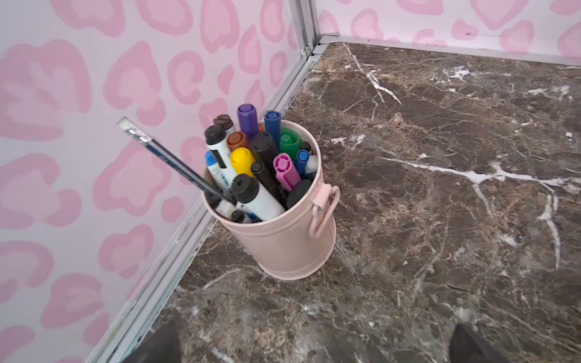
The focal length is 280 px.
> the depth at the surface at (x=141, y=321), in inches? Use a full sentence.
The z-distance from the camera to the surface at (x=141, y=321) is 12.5in.
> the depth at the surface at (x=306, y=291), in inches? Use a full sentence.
The z-distance from the camera to the surface at (x=306, y=291) is 10.8in.
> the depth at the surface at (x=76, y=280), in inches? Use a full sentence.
The z-distance from the camera to the surface at (x=76, y=280) is 12.4in.
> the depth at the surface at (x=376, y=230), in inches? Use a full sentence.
The z-distance from the camera to the surface at (x=376, y=230) is 11.3in.
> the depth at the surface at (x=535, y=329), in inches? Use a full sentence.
The z-distance from the camera to the surface at (x=535, y=329) is 8.3in.
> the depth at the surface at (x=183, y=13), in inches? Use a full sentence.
The z-distance from the camera to the surface at (x=183, y=13) is 13.2in.
